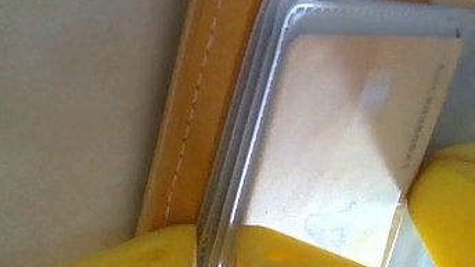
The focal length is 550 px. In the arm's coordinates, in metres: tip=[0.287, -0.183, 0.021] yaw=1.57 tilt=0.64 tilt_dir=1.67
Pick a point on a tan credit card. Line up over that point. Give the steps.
Tan credit card: pixel (356, 104)
Going straight down, the gripper lands at: (210, 246)
Error right in the image ≈ 0.032 m
Error up in the image ≈ 0.019 m
Image right, in the arm's axes = (cos(yaw), sin(yaw)) = (cos(1.57), sin(1.57)) = (0.001, 1.000)
Image up, in the arm's axes = (-sin(yaw), cos(yaw)) = (-1.000, 0.001)
Move = error right * image right + error up * image up = 0.032 * (0.001, 1.000) + 0.019 * (-1.000, 0.001) = (-0.019, 0.032) m
New position = tip + move = (0.287, -0.183) + (-0.019, 0.032) = (0.268, -0.151) m
Distance to move = sqrt((-0.019)^2 + 0.032^2) = 0.037 m
Lined up already (within 0.02 m)? 0.037 >= 0.02, so no
